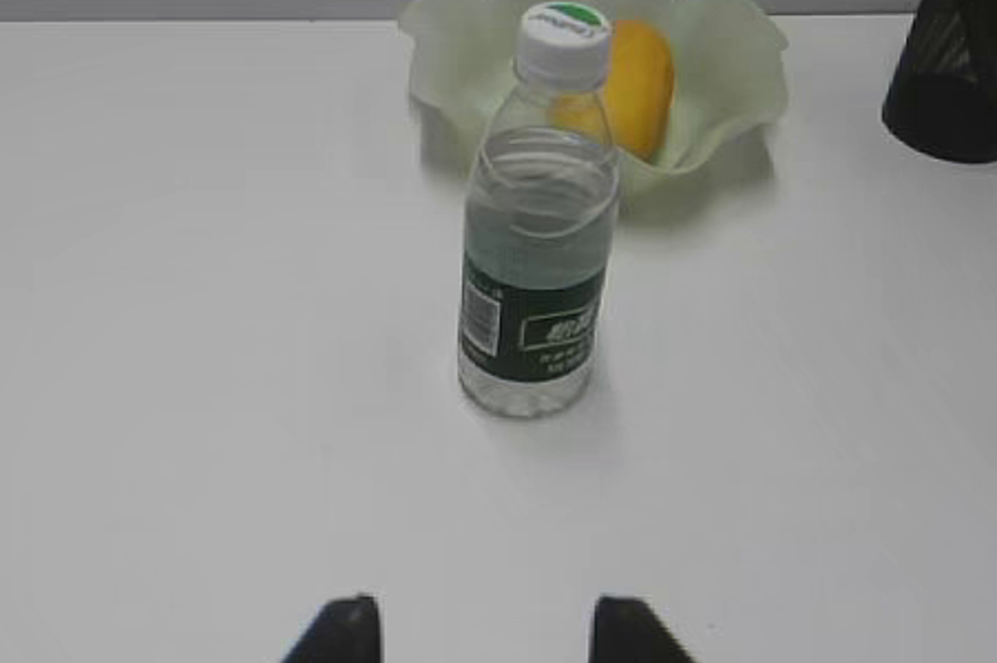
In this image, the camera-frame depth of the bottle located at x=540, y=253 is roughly 40.1 centimeters.
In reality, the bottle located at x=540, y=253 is 5.6 centimeters wide.
